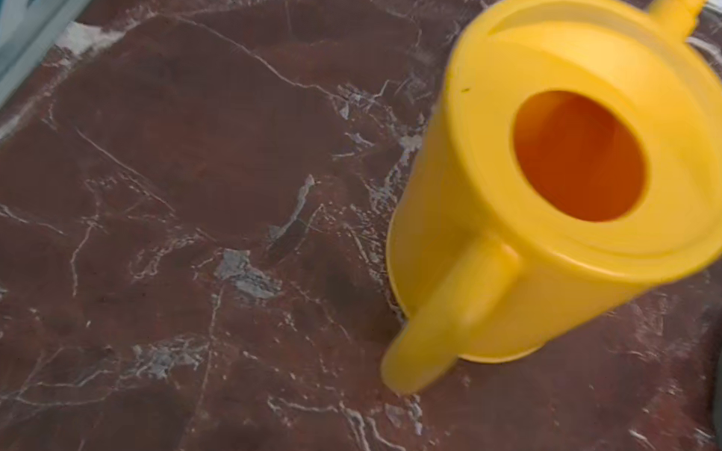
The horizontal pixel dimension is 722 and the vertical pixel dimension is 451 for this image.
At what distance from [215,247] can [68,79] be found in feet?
0.38

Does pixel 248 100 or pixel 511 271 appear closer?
pixel 511 271

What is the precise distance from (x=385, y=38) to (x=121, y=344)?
0.20 metres

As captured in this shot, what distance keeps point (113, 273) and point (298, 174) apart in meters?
0.09

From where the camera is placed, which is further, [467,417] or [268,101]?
[268,101]

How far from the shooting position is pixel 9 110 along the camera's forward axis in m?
0.25

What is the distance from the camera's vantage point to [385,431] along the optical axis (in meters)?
0.22

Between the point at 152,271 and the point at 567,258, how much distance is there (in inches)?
7.05

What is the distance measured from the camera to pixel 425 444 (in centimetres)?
21.6

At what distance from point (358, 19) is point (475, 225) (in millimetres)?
201

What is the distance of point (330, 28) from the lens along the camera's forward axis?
29.4cm

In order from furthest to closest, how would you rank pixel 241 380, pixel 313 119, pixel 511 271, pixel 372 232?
pixel 313 119
pixel 372 232
pixel 241 380
pixel 511 271

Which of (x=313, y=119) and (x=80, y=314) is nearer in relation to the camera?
(x=80, y=314)

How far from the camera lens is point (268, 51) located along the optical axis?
28.3cm

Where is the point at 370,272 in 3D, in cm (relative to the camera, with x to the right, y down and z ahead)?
(0.5, 2.0, 24.2)

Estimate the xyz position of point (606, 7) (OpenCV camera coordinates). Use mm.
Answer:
(80, -66, 155)

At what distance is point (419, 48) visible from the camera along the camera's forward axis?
29.7 centimetres

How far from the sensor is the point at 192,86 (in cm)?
26.9

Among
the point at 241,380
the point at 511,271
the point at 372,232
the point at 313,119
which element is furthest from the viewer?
the point at 313,119

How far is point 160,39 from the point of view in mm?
277

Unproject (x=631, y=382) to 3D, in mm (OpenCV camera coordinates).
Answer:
(129, 70, 235)

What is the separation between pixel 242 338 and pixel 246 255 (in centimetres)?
3.6

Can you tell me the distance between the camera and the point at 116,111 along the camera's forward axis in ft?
0.85
